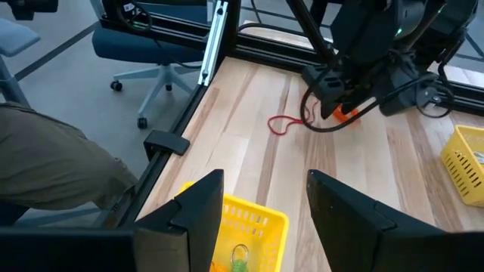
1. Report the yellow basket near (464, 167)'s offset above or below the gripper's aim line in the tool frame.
0.104m down
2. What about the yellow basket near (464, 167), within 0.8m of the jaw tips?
Yes
